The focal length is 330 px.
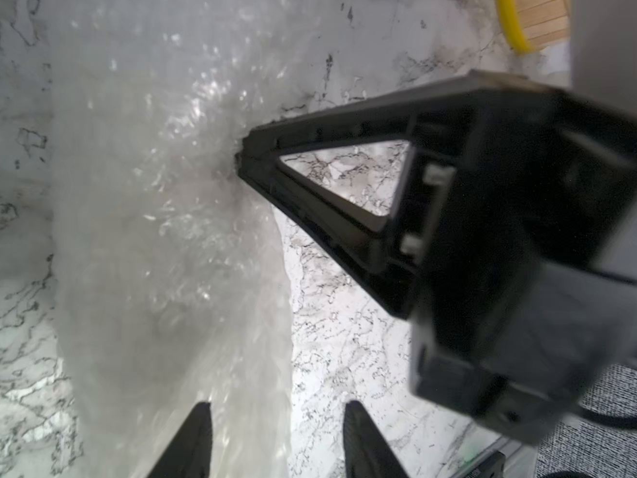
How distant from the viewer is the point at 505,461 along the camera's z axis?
54.7cm

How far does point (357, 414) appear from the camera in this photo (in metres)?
0.090

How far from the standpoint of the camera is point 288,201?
0.381ft

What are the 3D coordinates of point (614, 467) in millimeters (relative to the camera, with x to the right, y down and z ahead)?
(483, 356, 630)

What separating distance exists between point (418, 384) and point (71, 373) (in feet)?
0.437

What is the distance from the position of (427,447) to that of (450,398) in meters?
0.347

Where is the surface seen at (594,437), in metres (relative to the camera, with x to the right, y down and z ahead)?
(0.463, 0.317, 0.643)

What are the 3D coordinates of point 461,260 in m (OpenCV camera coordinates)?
(0.036, 0.005, 0.092)

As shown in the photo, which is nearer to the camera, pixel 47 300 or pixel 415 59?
pixel 47 300

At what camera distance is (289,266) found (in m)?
0.199

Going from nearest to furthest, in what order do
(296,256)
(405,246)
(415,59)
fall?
(405,246) < (296,256) < (415,59)

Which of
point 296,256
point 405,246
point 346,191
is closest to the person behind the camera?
point 405,246

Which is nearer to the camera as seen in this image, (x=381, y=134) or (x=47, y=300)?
(x=381, y=134)

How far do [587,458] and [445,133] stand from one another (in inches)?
31.61

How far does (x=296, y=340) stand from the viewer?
213mm

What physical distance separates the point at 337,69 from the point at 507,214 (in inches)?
6.24

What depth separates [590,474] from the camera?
0.645m

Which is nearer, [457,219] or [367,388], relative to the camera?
[457,219]

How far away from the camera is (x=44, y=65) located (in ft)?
0.338

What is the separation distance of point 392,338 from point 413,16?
0.778ft

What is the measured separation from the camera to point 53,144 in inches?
4.26

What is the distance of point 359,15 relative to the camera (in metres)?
0.213

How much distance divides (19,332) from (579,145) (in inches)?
7.01
